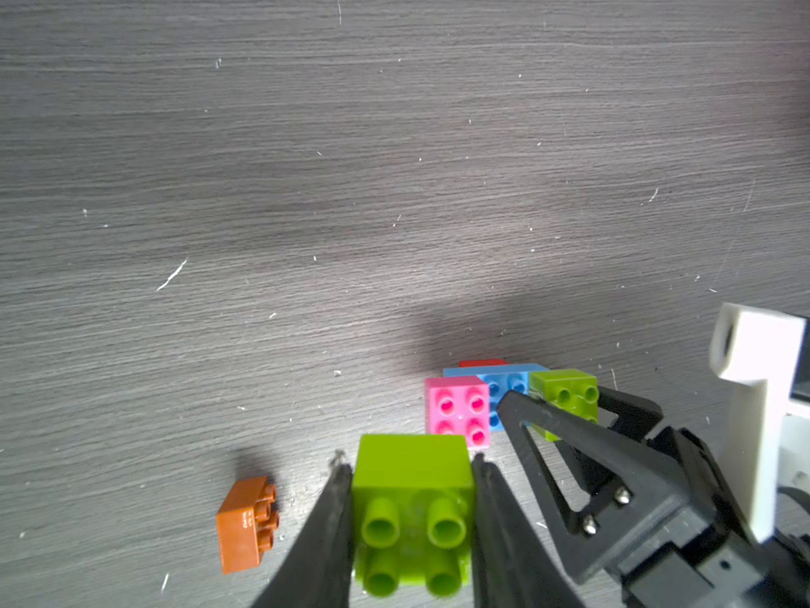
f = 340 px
**Sweeping your eyes right to left across the picture, which one do you see second, the blue brick @ (506, 378) or the orange brick @ (246, 516)?**
the orange brick

**Seen from behind a backlit sign showing this photo, does the green brick @ (411, 480) appear to the right or left of the orange brick @ (246, 516)?**
left

